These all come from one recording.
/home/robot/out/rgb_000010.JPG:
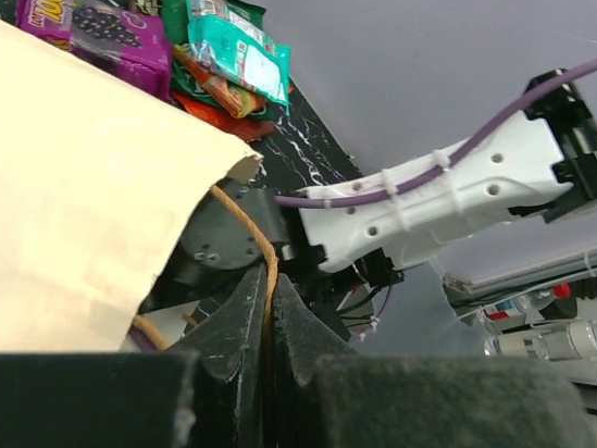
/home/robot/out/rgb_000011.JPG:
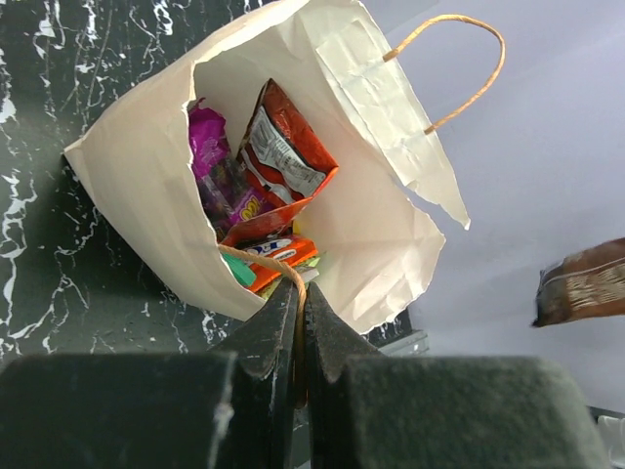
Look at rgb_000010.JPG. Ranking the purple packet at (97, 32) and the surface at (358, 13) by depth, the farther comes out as the surface at (358, 13).
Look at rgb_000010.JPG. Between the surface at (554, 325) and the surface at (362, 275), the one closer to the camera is the surface at (362, 275).
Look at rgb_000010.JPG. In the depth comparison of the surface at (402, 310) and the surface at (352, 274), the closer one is the surface at (352, 274).
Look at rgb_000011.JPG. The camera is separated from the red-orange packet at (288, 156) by 15 inches.
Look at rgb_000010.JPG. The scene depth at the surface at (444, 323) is 33 inches.
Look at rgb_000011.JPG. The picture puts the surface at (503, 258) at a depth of 30 inches.
